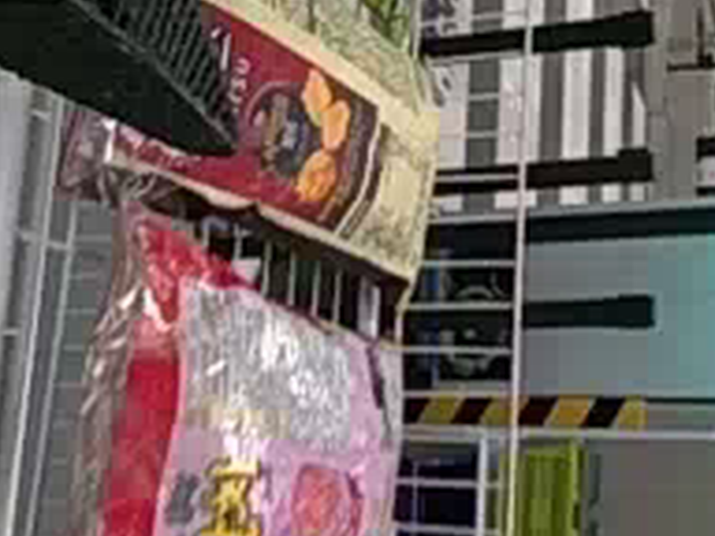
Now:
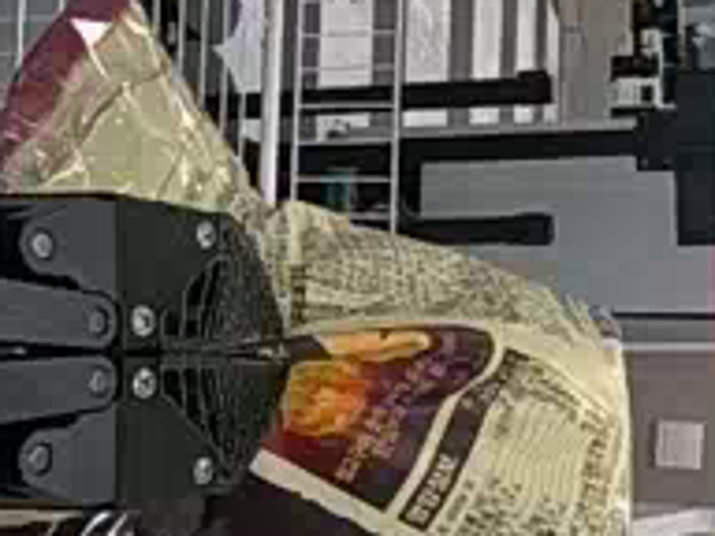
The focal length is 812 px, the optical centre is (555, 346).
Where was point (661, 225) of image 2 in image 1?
out of view
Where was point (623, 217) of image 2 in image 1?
out of view
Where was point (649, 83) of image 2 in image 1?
out of view
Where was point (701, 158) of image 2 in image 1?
out of view
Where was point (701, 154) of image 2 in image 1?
out of view
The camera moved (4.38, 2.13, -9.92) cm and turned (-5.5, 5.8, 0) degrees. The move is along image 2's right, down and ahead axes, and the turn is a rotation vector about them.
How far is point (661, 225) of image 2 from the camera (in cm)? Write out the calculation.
Same point in image 1: out of view, so can't triangulate
Depth by eye ≈ 220.4 cm
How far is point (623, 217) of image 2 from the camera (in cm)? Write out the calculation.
Same point in image 1: out of view, so can't triangulate
Depth by eye ≈ 222.1 cm
